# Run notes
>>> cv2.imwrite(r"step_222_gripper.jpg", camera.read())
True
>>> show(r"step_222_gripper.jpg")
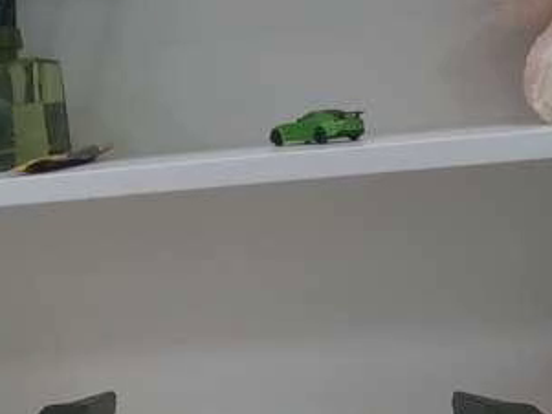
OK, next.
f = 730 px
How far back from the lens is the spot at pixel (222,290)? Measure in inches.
28.4 inches
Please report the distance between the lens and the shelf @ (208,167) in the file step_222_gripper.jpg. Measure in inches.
18.4 inches
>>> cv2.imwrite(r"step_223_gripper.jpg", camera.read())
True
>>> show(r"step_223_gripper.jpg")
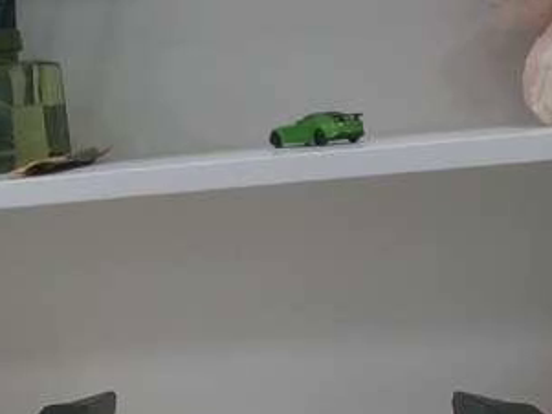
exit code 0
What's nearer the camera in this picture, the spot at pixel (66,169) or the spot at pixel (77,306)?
the spot at pixel (66,169)
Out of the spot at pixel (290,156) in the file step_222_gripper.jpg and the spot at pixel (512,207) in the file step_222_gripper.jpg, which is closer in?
the spot at pixel (290,156) in the file step_222_gripper.jpg
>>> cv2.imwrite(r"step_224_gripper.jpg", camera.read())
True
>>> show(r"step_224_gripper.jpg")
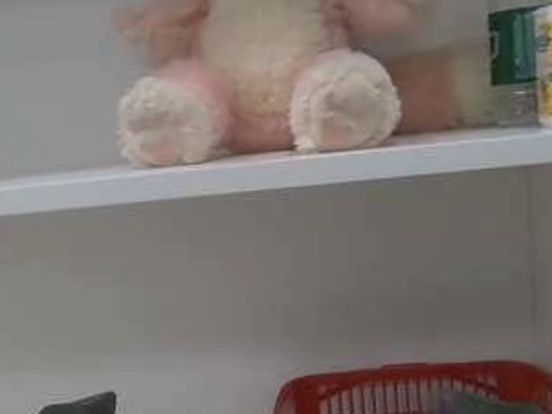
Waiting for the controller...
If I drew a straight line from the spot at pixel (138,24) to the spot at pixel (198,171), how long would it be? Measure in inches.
7.2 inches
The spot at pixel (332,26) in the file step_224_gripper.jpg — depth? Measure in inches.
21.8 inches
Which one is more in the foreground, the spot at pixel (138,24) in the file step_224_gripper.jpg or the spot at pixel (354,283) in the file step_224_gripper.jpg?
the spot at pixel (138,24) in the file step_224_gripper.jpg
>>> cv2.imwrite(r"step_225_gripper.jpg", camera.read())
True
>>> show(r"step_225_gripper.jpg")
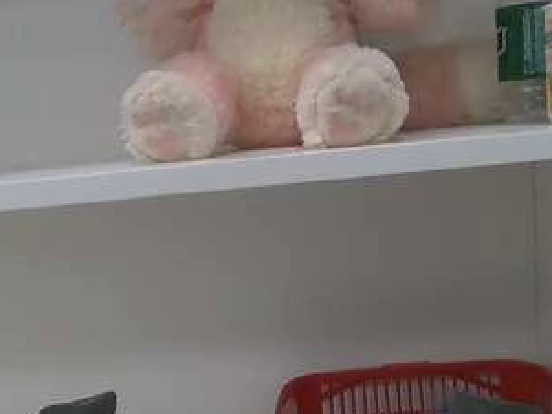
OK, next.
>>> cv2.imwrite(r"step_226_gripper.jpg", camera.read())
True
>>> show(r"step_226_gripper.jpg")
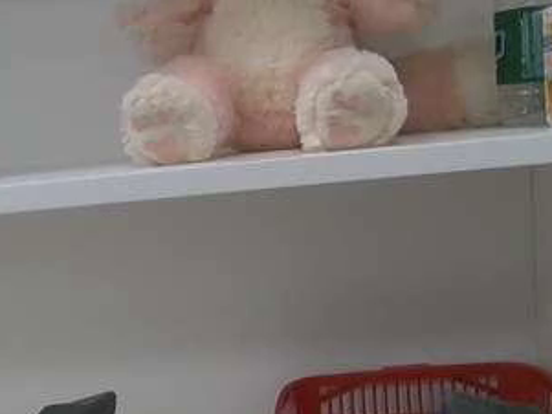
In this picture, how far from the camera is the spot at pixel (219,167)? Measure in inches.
17.7 inches
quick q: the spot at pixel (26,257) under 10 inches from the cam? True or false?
false
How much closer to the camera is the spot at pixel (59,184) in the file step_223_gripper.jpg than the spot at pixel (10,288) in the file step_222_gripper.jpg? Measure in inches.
10.1 inches
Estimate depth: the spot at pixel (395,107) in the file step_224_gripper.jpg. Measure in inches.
18.5 inches
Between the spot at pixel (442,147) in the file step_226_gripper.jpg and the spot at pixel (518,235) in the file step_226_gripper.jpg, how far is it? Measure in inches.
11.1 inches
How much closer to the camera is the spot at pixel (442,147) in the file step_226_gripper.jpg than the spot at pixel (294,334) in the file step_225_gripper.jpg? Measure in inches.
10.2 inches
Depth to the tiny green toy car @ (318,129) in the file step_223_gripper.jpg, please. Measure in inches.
20.9 inches
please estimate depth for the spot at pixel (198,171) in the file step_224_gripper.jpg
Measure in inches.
18.0 inches
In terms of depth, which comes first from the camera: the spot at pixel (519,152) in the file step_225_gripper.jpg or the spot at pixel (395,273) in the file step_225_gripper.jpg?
the spot at pixel (519,152) in the file step_225_gripper.jpg
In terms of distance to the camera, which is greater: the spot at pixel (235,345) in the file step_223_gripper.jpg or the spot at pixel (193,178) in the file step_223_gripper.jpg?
the spot at pixel (235,345) in the file step_223_gripper.jpg
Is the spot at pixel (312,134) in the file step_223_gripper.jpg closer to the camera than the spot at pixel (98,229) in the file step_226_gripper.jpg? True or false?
true
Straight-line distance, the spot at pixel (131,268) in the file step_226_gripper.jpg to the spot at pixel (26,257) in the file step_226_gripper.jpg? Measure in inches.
4.1 inches
